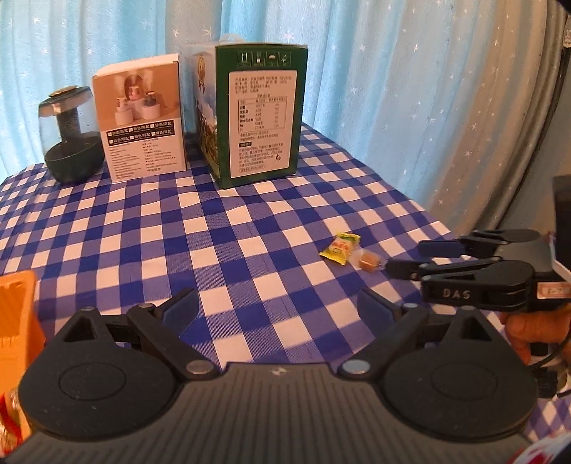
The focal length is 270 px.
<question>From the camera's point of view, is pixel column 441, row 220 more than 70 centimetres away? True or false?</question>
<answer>True</answer>
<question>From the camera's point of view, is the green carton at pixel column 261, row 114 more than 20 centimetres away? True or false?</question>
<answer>True</answer>
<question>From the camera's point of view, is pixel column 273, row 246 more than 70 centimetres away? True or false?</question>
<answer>False</answer>
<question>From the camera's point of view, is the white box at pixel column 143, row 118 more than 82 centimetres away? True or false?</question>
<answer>False</answer>
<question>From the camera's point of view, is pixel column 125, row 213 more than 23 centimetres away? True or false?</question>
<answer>True</answer>
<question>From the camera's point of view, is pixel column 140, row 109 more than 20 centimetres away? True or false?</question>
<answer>True</answer>
